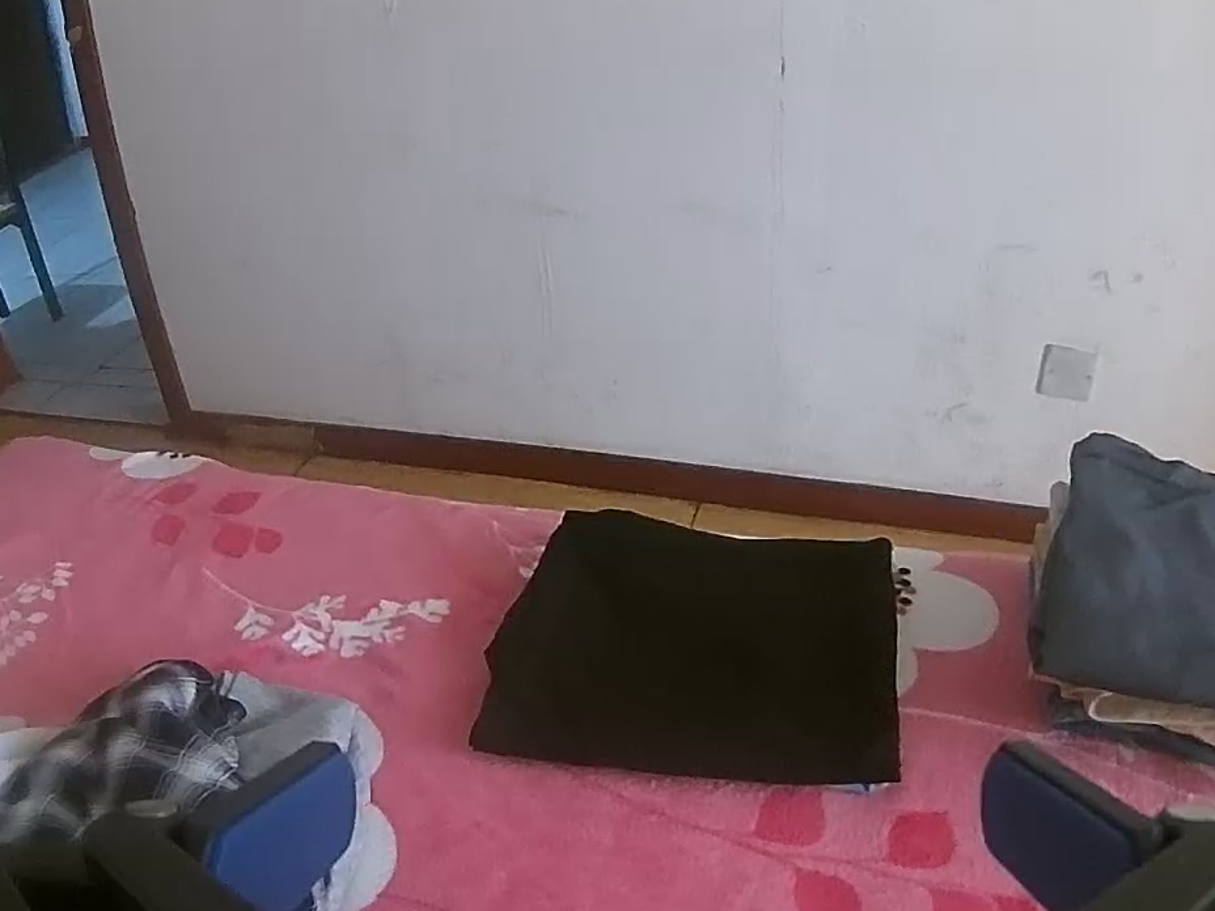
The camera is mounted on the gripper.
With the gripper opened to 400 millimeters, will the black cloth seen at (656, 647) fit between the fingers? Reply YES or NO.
YES
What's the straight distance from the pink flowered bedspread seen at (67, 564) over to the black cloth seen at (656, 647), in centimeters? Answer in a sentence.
Going straight from the pink flowered bedspread seen at (67, 564) to the black cloth seen at (656, 647) covers 57 centimeters.
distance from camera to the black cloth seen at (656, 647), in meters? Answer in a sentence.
The black cloth seen at (656, 647) has a depth from the camera of 0.68 meters.
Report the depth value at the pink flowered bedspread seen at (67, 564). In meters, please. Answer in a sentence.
The distance between the lens and the pink flowered bedspread seen at (67, 564) is 0.80 meters.
